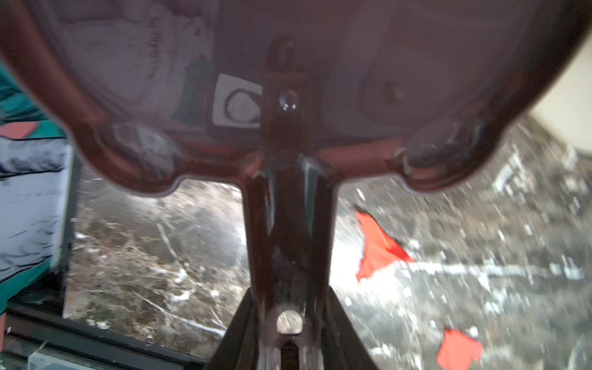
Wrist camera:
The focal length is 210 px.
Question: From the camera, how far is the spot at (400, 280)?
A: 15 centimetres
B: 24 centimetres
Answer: B: 24 centimetres

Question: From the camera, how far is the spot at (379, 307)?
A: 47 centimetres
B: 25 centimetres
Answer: B: 25 centimetres

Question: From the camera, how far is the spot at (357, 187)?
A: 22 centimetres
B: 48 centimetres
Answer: A: 22 centimetres

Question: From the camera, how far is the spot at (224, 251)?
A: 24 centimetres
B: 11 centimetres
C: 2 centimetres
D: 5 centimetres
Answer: A: 24 centimetres

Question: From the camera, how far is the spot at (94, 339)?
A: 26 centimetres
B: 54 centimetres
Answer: A: 26 centimetres

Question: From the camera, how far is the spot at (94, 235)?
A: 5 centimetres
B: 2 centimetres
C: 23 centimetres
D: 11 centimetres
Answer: C: 23 centimetres

